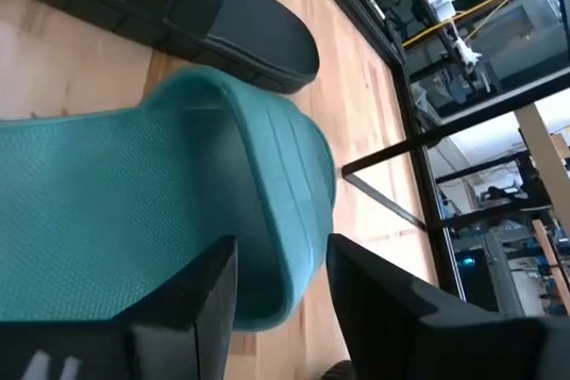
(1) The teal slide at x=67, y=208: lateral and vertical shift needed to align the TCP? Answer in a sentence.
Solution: Move the gripper 7.4 cm to the left and 0.9 cm up.
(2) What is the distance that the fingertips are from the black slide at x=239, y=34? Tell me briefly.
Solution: Approximately 16.2 cm.
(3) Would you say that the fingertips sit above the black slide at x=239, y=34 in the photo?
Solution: No.
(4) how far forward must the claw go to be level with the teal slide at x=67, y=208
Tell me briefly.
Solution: Something like 1.0 cm.
